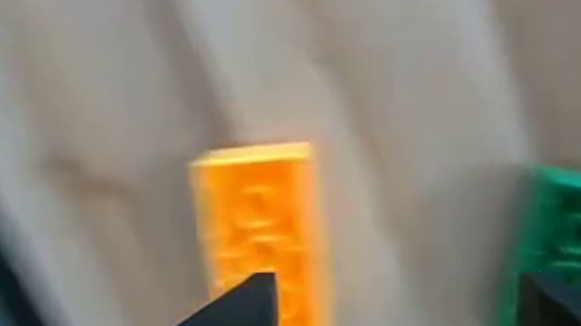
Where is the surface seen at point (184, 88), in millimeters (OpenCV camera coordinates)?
(-34, -25, 198)

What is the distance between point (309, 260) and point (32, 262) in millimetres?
108

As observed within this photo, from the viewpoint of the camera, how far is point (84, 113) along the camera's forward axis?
0.671ft

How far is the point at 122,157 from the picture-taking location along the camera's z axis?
20.7 cm

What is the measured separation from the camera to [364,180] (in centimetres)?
19.8

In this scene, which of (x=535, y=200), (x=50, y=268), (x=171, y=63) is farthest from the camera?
(x=50, y=268)

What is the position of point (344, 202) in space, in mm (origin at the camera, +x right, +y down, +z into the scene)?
(20, 14, 201)

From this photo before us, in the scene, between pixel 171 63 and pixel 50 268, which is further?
pixel 50 268

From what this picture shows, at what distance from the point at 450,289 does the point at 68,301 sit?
144 millimetres

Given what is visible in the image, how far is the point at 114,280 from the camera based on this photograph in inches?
8.65

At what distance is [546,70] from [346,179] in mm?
75

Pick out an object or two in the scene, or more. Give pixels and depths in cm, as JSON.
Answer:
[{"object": "orange block", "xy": [259, 237], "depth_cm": 18.6}, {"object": "green block", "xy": [574, 237], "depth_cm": 17.1}]

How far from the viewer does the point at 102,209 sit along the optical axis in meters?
0.213

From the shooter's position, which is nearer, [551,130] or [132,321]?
[551,130]

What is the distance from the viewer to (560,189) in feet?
0.556

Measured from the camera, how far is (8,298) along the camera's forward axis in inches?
8.90

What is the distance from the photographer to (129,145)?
20.5cm

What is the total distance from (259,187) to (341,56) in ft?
0.165
